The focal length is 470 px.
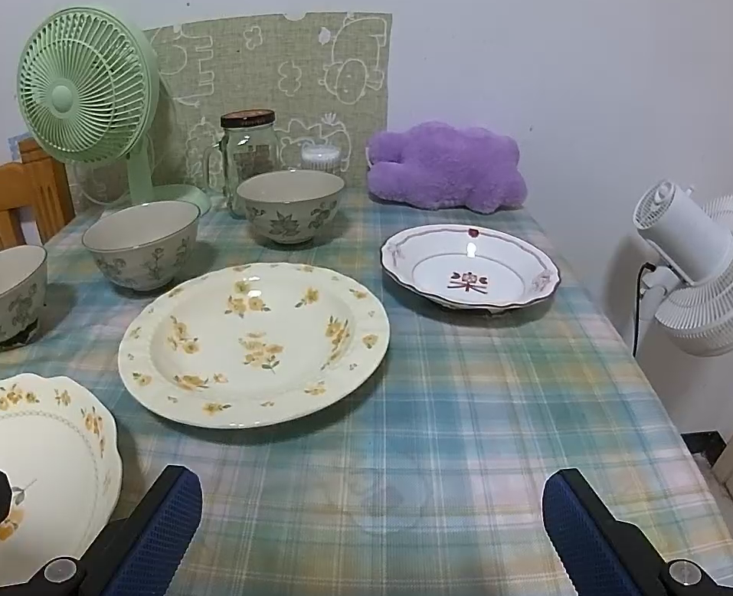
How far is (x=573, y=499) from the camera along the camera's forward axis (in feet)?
0.294

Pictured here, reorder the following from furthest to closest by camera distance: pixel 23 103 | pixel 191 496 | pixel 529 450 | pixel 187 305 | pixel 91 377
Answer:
pixel 23 103
pixel 187 305
pixel 91 377
pixel 529 450
pixel 191 496

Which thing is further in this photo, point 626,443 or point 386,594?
point 626,443

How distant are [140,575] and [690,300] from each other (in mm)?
759

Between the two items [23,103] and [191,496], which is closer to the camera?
[191,496]

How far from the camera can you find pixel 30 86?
42.5cm

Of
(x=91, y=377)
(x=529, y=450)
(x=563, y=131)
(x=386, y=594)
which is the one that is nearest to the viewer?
(x=386, y=594)

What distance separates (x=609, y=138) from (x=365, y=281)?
0.521 m

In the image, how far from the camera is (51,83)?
16.65 inches

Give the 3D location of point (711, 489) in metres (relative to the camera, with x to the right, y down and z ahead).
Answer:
(0.997, 0.520, 1.003)

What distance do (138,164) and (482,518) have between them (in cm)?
60.9

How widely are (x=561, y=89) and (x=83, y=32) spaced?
0.665 meters

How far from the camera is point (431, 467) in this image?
0.901ft

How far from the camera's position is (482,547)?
22.5 cm

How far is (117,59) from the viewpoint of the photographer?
42.4 cm

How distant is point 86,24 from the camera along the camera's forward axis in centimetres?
40.0

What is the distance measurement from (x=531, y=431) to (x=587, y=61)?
613mm

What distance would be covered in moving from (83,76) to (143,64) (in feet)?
0.237

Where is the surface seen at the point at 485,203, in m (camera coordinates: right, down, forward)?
(0.165, -0.134, 0.640)

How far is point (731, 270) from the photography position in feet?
1.783

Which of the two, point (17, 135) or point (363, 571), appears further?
point (17, 135)

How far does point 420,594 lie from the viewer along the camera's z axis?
7.96 inches

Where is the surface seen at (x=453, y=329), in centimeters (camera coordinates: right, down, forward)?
(7.5, 2.6, 40.4)
